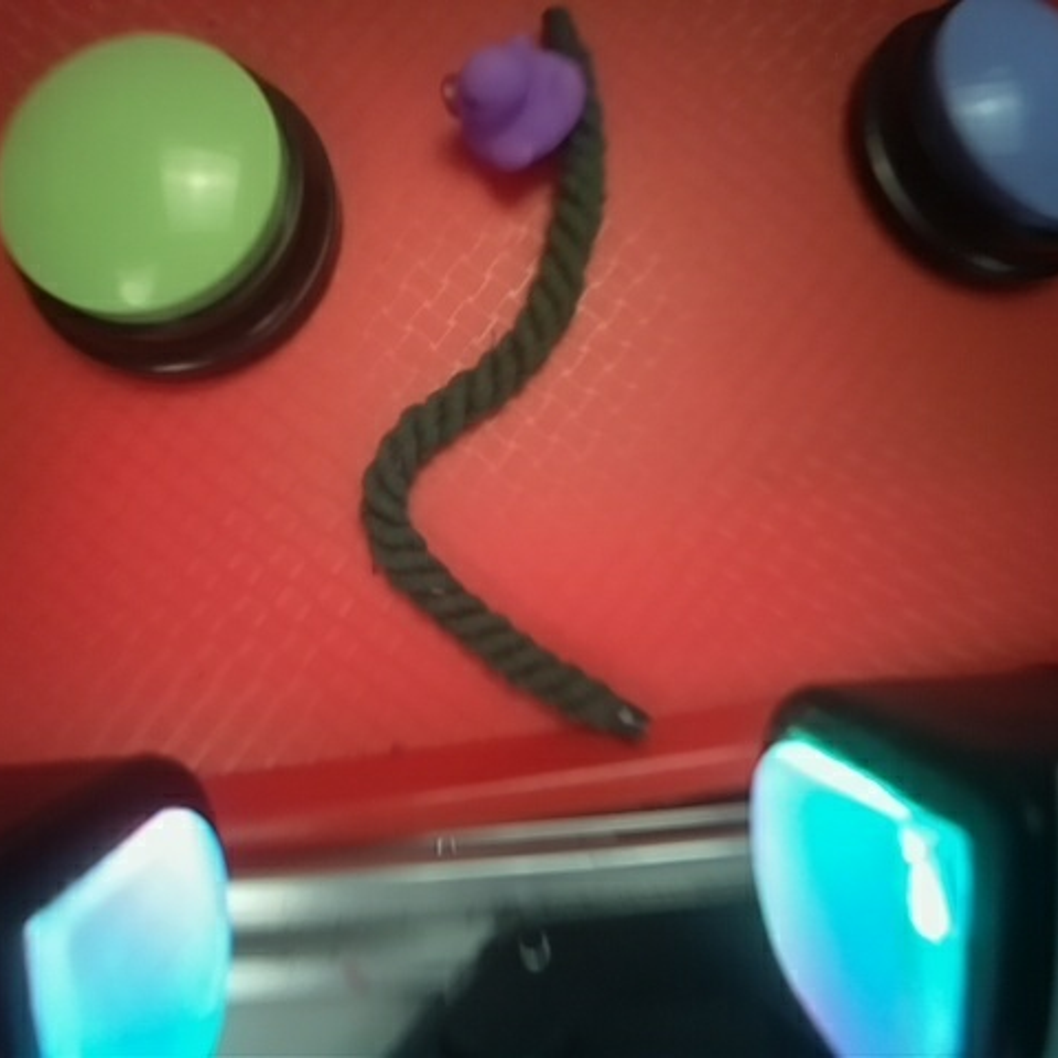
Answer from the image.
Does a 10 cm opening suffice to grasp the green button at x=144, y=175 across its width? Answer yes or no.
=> Yes
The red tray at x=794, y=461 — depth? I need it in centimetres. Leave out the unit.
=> 20.1
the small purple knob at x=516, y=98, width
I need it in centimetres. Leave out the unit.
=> 3.2
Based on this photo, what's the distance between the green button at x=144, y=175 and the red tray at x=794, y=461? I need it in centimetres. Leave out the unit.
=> 18.0
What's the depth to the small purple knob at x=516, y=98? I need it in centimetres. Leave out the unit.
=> 17.5
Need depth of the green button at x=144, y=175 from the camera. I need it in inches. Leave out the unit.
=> 6.4
